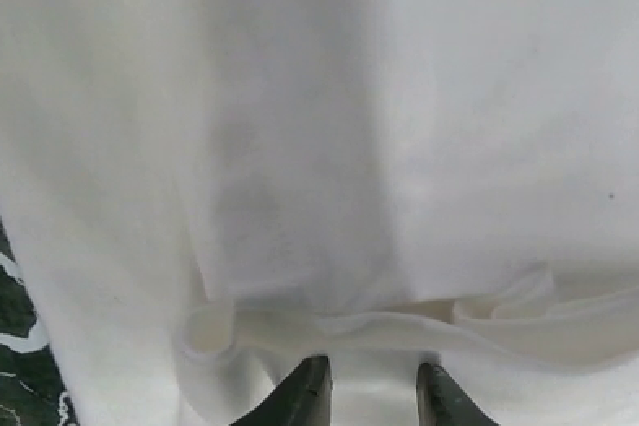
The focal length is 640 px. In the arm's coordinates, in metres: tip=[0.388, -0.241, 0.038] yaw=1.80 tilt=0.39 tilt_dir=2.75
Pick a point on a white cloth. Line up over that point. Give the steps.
White cloth: at (534, 145)
Spot straight below the gripper: (367, 358)
Offset right in the image ≈ 0.038 m
Offset up in the image ≈ 0.051 m
Image right, in the arm's axes = (cos(yaw), sin(yaw)) = (cos(1.80), sin(1.80)) = (-0.227, 0.974)
Image up, in the arm's axes = (-sin(yaw), cos(yaw)) = (-0.974, -0.227)
Move = offset right × image right + offset up × image up = 0.038 × (-0.227, 0.974) + 0.051 × (-0.974, -0.227) = (-0.058, 0.025) m
New position = tip + move = (0.388, -0.241) + (-0.058, 0.025) = (0.330, -0.216) m
Distance to move = √((-0.058)² + 0.025²) = 0.063 m
Lined up already (within 0.02 m)? 0.063 ≥ 0.02, so no
